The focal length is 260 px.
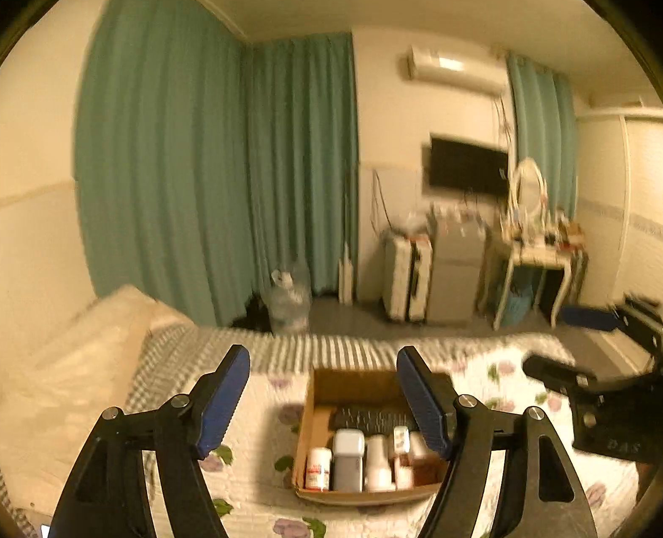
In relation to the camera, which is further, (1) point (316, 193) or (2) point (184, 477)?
(1) point (316, 193)

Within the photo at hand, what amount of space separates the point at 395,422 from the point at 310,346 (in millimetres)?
260

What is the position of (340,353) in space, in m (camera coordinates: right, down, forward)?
(0.020, 0.178, 0.531)

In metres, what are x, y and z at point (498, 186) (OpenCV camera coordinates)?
(1.387, -0.701, 1.755)

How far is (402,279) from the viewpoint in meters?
1.744

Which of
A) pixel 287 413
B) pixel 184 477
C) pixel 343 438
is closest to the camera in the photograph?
pixel 184 477

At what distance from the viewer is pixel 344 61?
164.4 centimetres

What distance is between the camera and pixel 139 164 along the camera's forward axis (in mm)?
859

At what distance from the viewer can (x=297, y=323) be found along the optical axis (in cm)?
166.5

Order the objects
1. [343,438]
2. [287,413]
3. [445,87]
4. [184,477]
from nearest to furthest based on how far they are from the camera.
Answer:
[184,477], [343,438], [287,413], [445,87]

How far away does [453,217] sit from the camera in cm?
166.8

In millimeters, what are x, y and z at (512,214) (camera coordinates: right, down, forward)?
(1492, -467, 1736)

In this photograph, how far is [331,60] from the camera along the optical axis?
164.7cm

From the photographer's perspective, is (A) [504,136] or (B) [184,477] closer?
(B) [184,477]

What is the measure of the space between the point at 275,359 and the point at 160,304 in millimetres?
423

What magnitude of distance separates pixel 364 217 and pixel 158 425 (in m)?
2.093

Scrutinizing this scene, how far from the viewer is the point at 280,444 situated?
1.097 feet

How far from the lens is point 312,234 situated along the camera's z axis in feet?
7.130

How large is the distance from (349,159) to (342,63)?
2.912ft

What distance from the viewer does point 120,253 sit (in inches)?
32.18

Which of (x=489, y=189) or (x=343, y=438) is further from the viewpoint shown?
(x=489, y=189)

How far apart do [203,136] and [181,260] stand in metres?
0.778

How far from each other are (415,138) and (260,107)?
130.1 cm
